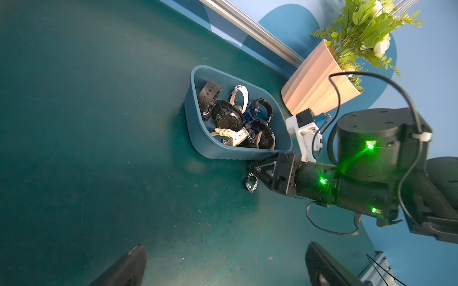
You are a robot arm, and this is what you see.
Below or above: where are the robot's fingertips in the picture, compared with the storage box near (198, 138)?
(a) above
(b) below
(b) below
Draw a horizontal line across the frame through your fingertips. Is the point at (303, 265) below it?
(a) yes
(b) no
(a) yes
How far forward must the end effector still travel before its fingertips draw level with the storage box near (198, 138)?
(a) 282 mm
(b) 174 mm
(b) 174 mm
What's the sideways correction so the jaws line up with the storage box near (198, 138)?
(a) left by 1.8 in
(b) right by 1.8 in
(a) left by 1.8 in
